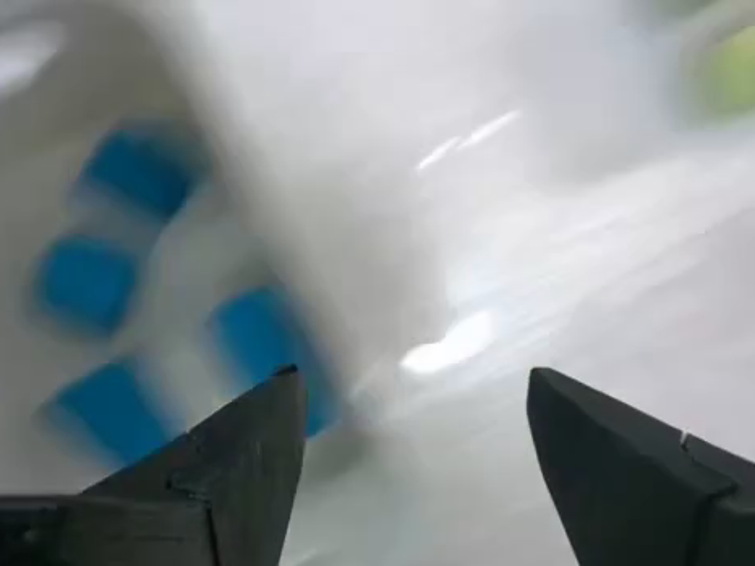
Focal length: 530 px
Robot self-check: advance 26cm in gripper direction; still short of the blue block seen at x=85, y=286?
no
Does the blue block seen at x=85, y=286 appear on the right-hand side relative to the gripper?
no
